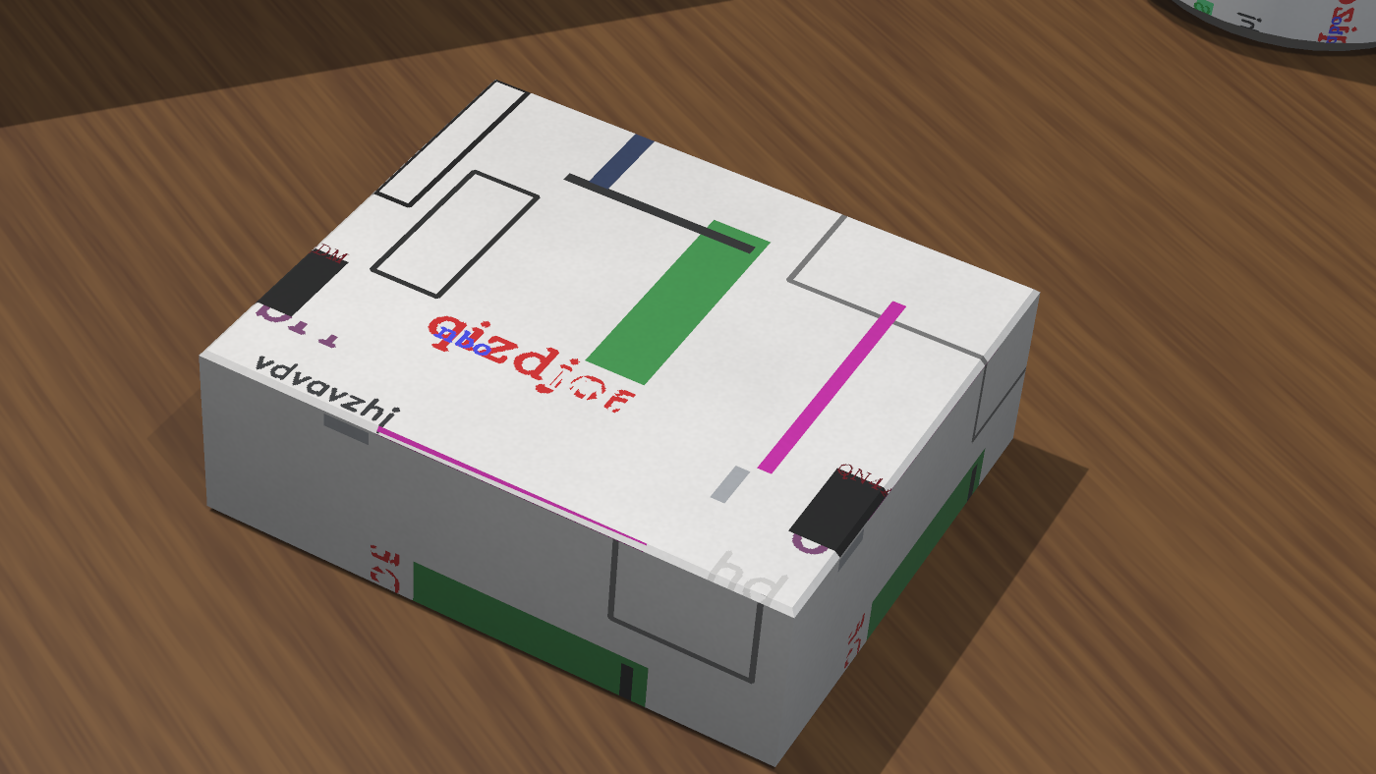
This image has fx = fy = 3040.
Looking at this photo, what's the depth of the box located at <620, 411> in cm? In camera coordinates, the box located at <620, 411> has a depth of 41.6 centimeters.
Length of the straight line joining the spot at <225, 502> and the box located at <620, 411> in cm? A straight line from the spot at <225, 502> to the box located at <620, 411> would be 6.2 centimeters long.
The spot at <1051, 64> is it farther from camera than the spot at <225, 502>? Yes
